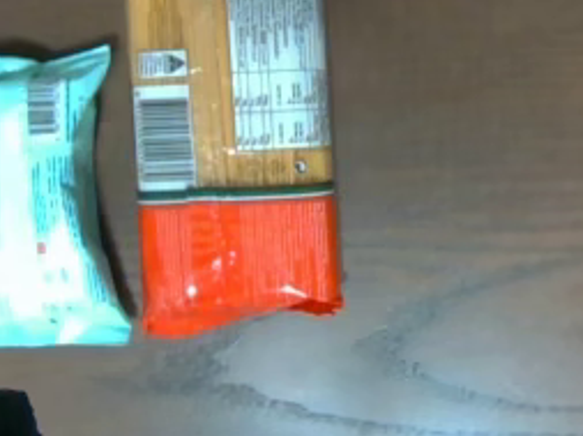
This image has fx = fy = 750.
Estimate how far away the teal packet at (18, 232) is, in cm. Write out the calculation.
Actual span ≈ 12.2 cm
Edges: (5, 59), (27, 346)
Span in the image = √((27 - 5)² + (346 - 59)²) = 288 px
Distance from the camera = focal length · actual span / span in the image = 750 · 12.2 / 288 = 31.8 cm
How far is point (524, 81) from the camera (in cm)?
34.9
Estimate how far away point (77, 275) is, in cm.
31.3
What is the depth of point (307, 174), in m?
0.316
